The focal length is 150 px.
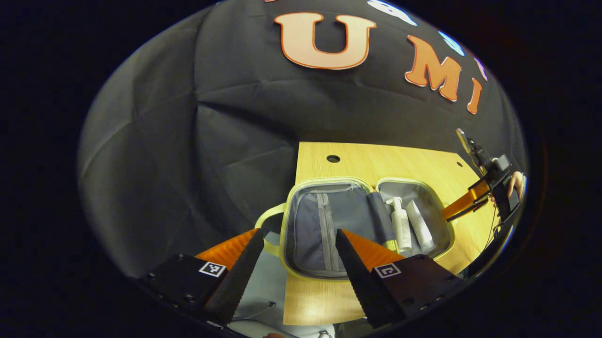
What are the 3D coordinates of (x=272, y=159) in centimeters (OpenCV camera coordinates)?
(-13.7, -7.0, 73.5)

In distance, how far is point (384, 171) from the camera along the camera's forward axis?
0.539 meters

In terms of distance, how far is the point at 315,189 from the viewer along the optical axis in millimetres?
402

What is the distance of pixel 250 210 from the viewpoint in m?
0.840

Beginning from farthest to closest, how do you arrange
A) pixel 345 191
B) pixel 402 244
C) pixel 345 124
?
pixel 345 124
pixel 345 191
pixel 402 244

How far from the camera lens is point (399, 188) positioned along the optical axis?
0.391 m

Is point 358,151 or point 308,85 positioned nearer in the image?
point 308,85

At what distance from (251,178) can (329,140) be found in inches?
17.51

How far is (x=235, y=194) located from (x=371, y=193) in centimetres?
66.2

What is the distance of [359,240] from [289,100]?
555 millimetres

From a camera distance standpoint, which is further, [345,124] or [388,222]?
[345,124]

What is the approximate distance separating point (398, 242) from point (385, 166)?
398 mm

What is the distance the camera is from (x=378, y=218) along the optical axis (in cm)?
29.3

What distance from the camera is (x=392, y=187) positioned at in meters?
0.395

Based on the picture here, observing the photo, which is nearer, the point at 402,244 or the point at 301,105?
the point at 402,244

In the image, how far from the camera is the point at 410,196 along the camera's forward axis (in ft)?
1.262

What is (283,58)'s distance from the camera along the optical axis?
370 millimetres

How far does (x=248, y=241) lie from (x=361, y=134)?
0.654m

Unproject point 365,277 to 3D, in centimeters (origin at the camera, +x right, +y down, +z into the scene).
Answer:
(4.1, 7.4, 6.5)

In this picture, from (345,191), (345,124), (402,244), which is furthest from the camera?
(345,124)

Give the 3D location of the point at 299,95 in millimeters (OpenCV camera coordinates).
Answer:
(-1, -321, 487)

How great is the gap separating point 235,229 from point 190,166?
53.2 cm

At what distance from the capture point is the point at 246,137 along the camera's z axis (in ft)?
2.076
